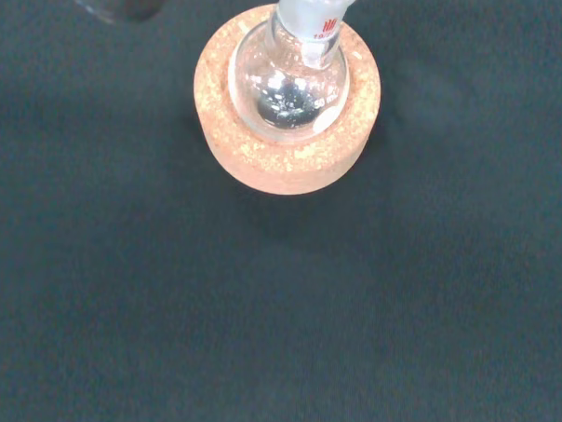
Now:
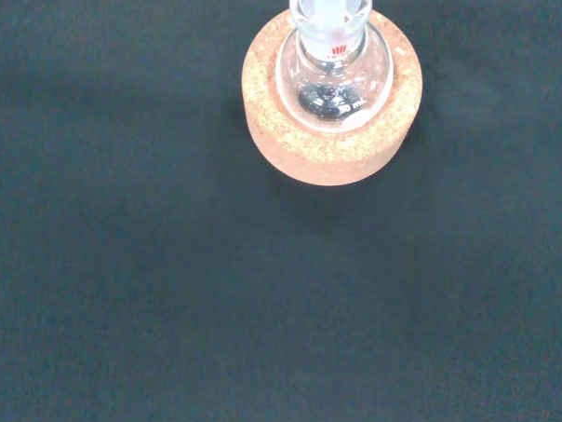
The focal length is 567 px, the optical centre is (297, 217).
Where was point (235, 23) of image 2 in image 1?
[188, 29]
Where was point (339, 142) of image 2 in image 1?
[297, 152]
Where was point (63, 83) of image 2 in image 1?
[9, 98]
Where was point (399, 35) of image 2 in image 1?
[355, 39]
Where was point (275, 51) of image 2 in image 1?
[228, 59]
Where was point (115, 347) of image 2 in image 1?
[73, 372]
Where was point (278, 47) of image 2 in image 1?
[230, 54]
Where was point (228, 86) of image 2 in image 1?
[183, 94]
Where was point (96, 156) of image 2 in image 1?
[46, 173]
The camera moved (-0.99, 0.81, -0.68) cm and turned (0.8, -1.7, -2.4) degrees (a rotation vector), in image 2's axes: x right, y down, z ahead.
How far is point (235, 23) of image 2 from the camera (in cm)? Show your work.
Match in image 1: (188, 29)
Lens distortion: small
Without the rotation = (188, 29) rotated by (-0.8, 1.7, 2.4) degrees = (214, 35)
Disparity in x = 214 - 235 = -21 px
Pixels from centre = 214 - 297 = -83 px
Depth = (focal length * move right - pixels from centre * move ahead) / disparity = (567 * (-0.99) - (-83) * (-0.68)) / (-21) = (-561.33 - 56.44) / (-21) = -617.77 / (-21) = 29.4 cm
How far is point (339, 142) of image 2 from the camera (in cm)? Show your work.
Match in image 1: (297, 152)
Lens distortion: small
Without the rotation = (297, 152) rotated by (-0.8, 1.7, 2.4) degrees = (316, 160)
Disparity in x = 316 - 339 = -23 px
Pixels from centre = 316 - 297 = 19 px
Depth = (focal length * move right - pixels from centre * move ahead) / disparity = (567 * (-0.99) - 19 * (-0.68)) / (-23) = (-561.33 - (-12.92)) / (-23) = -548.41 / (-23) = 23.8 cm
